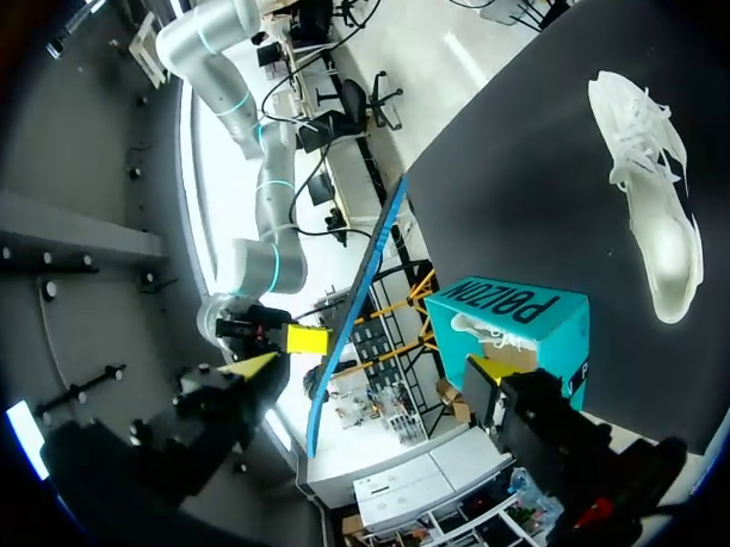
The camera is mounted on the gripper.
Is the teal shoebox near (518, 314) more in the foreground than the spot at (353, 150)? yes
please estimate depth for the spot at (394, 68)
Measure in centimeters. approximately 172.3 cm
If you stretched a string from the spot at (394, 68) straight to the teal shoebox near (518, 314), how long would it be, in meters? approximately 2.374 m
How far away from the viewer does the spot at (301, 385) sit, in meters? approximately 3.109 m
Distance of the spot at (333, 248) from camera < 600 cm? yes
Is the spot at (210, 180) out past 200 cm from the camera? yes
